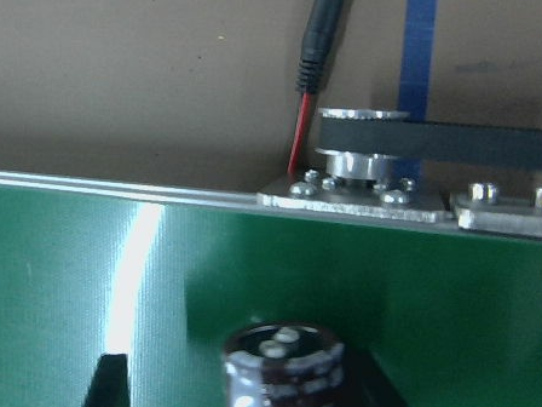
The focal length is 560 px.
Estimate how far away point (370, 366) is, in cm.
14.0
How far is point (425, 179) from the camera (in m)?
0.203
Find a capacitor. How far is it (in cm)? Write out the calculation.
Pixel: (286, 366)
Edges: (227, 394), (339, 393)
Apparent span = sqrt((339 - 227)^2 + (394 - 393)^2) = 112 px
Actual span: about 2.7 cm
Distance from the camera = focal length * actual span / apparent span = 560 * 2.7 / 112 = 13.5 cm
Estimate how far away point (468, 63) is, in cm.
19.6
